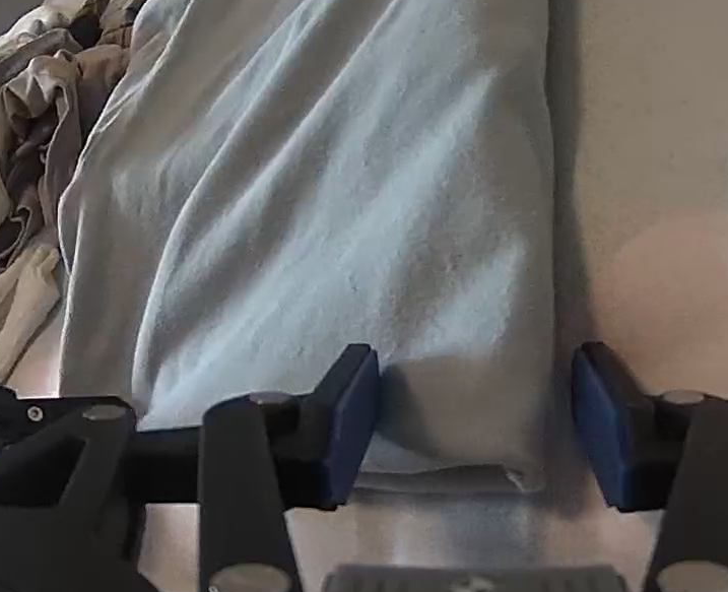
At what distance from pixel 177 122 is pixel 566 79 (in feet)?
0.491

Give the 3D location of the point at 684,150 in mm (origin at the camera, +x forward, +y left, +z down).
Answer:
(155, -71, -31)

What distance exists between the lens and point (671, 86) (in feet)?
0.537

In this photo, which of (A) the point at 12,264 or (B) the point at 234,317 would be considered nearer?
(B) the point at 234,317

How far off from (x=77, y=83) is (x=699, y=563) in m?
0.371

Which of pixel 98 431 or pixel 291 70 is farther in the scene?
pixel 291 70

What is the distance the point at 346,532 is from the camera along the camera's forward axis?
0.182 meters

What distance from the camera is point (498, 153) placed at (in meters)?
0.161

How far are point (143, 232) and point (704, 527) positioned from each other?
0.231m

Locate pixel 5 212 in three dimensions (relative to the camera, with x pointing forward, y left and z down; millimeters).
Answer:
(382, 198, -39)

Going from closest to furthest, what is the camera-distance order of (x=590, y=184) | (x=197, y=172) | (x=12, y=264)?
(x=590, y=184), (x=197, y=172), (x=12, y=264)

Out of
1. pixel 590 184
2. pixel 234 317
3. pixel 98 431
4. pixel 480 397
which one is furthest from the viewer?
pixel 234 317

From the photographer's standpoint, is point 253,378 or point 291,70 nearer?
point 253,378

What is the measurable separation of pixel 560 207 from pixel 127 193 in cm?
16.4

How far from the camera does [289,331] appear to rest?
0.601 ft

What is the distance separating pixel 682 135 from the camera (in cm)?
15.6

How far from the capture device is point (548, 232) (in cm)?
15.6

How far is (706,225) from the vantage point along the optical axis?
145mm

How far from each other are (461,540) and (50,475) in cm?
9.8

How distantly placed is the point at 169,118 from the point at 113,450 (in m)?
0.213

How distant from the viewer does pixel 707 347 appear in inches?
5.31

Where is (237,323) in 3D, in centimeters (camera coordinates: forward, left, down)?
(20.4, 3.4, 0.8)

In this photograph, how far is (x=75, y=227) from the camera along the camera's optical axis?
283 mm
